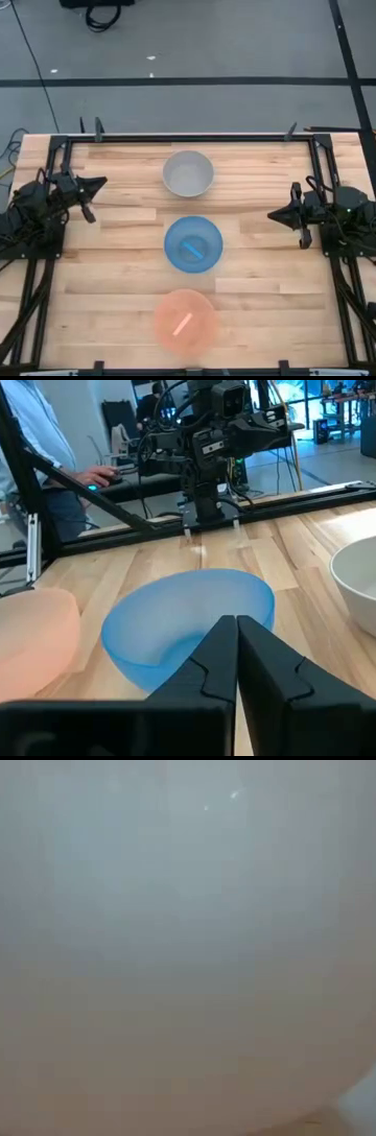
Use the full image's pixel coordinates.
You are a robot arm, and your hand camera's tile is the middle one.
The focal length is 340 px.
Depth comparison of pixel (291, 585) and the blue bowl near (188, 625): the farther is pixel (291, 585).
The distance between the camera and pixel (127, 546) comes out to 74 centimeters.
In camera coordinates, pixel (240, 638) has a depth of 9 centimeters.
In the comparison between pixel (359, 647) and pixel (368, 581), the closer to the camera is pixel (359, 647).
The estimated depth of pixel (86, 416) from the camera is 453 centimeters.
Pixel (134, 575) lies at roughly 60 centimeters from the camera.
The straight-line distance between the blue bowl near (188, 625) and pixel (127, 546) is 40 centimeters.
